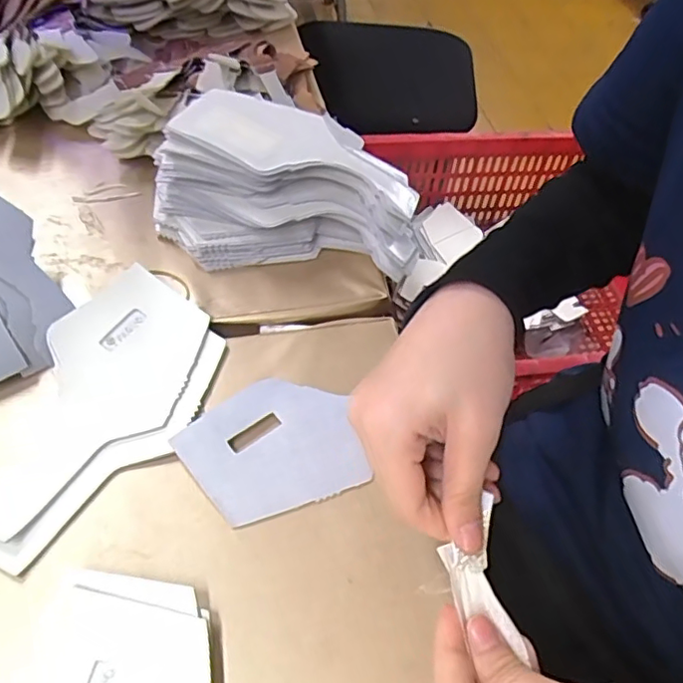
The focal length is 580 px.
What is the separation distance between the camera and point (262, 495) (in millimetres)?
346

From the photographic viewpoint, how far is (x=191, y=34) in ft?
2.070

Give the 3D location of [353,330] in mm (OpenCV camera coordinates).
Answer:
(9, -9, 424)

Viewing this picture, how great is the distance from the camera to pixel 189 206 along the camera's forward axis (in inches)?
17.14

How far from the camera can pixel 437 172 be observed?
896 millimetres

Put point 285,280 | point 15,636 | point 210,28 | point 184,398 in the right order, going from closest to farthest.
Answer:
point 15,636
point 184,398
point 285,280
point 210,28

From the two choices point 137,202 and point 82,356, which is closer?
point 82,356

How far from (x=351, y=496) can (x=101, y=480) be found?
0.147m

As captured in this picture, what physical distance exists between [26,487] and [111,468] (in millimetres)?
47

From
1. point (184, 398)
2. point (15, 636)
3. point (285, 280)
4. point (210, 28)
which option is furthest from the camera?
point (210, 28)

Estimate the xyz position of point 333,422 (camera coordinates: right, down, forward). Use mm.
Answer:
(-5, 51, 374)

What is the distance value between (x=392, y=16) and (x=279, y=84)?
213.2 centimetres

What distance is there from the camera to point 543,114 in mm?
1921

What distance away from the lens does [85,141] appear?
51.6 cm

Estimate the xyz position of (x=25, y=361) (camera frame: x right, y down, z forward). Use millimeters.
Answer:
(-200, 12, 375)

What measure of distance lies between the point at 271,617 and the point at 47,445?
0.169 metres

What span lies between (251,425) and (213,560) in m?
0.081

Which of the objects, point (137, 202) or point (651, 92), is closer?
point (651, 92)

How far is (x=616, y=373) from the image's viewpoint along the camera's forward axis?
12.59 inches

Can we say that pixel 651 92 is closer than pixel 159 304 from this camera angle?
Yes

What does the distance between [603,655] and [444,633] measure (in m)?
0.188

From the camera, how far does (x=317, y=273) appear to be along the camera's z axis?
451mm

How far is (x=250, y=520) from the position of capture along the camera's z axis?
0.339 m
